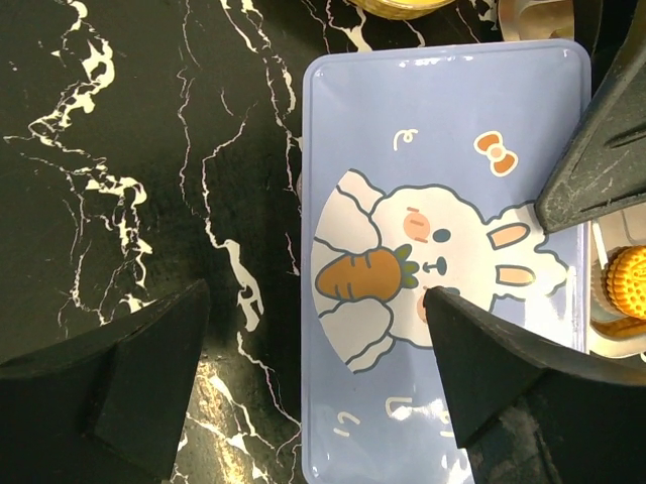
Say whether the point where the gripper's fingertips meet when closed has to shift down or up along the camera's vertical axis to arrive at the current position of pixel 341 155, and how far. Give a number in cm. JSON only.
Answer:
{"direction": "up", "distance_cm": 5.8}

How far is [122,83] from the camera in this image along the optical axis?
0.712ft

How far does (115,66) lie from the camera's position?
0.217 metres

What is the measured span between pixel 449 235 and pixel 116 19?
216 millimetres

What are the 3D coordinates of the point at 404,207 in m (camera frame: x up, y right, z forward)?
(0.016, 0.034, 0.166)

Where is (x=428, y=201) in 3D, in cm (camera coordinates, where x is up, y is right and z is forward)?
(1.9, 4.3, 16.4)

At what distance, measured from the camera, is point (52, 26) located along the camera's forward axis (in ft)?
0.699

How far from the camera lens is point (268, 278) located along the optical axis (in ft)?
0.731

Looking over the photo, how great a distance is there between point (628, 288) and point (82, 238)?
32.7 centimetres

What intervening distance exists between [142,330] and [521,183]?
5.74 inches

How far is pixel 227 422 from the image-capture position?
21.4 cm

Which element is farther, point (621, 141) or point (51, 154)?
point (51, 154)

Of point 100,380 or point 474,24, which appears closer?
point 100,380

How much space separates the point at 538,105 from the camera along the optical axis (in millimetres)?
153

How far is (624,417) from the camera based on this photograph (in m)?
0.047

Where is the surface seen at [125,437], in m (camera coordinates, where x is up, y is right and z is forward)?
(-0.046, -0.048, 0.094)

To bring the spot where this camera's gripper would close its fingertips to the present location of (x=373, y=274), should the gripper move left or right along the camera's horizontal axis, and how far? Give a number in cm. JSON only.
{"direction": "right", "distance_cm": 2.3}

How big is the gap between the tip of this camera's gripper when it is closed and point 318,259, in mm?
26

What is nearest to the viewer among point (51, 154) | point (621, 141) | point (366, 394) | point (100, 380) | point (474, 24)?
point (100, 380)

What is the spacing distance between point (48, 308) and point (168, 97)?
0.427ft

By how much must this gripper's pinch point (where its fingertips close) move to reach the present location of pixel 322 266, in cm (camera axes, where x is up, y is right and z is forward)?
(1.0, 0.1, 2.2)

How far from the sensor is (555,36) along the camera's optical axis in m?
0.264

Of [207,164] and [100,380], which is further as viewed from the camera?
[207,164]

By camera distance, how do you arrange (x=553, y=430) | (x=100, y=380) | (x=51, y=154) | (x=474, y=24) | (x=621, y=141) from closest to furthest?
(x=553, y=430) < (x=100, y=380) < (x=621, y=141) < (x=51, y=154) < (x=474, y=24)

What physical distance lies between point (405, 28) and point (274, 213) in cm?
14.5

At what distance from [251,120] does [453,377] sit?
17.8 cm

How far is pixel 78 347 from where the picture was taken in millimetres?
88
